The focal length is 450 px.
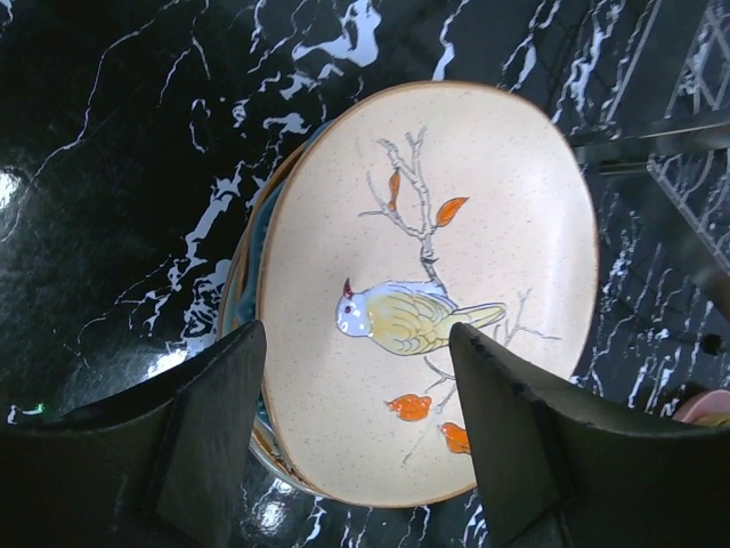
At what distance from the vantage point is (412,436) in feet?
0.739

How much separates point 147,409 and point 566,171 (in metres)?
0.223

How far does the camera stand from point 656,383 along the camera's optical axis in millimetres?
441

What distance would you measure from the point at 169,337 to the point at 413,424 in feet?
0.411

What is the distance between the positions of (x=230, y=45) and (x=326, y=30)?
51mm

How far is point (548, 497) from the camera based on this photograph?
0.074 m

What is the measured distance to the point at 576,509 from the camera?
66 mm

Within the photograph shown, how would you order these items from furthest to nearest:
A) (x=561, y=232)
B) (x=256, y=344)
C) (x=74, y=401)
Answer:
1. (x=561, y=232)
2. (x=74, y=401)
3. (x=256, y=344)

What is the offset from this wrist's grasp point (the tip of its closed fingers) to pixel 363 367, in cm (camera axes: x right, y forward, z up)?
(0.0, 5.6, -2.2)

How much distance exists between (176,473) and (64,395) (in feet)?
0.462

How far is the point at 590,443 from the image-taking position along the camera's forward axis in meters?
0.061

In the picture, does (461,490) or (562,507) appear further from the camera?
(461,490)

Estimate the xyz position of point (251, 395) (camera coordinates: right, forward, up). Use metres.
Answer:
(-0.033, 0.129, -0.034)

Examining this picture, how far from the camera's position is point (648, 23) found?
0.360 m

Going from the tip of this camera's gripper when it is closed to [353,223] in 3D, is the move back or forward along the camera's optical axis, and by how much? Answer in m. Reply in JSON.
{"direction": "forward", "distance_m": 0.039}

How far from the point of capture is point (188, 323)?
0.673 feet

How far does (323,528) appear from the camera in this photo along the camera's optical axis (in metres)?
0.258

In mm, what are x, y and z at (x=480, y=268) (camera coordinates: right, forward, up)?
(60, 233, 5)

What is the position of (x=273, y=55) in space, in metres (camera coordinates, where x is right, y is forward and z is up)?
(-0.044, 0.209, 0.105)

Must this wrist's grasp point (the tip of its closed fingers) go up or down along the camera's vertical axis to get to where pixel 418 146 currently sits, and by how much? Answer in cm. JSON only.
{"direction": "up", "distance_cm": 7.7}

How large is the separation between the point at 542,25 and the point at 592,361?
0.265 m

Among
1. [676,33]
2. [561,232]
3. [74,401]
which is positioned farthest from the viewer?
[676,33]

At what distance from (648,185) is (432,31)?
155 mm

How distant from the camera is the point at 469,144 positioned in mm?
207

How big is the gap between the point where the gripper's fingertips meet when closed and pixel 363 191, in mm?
68

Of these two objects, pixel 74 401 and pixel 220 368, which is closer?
pixel 220 368

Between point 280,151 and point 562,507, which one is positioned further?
point 280,151
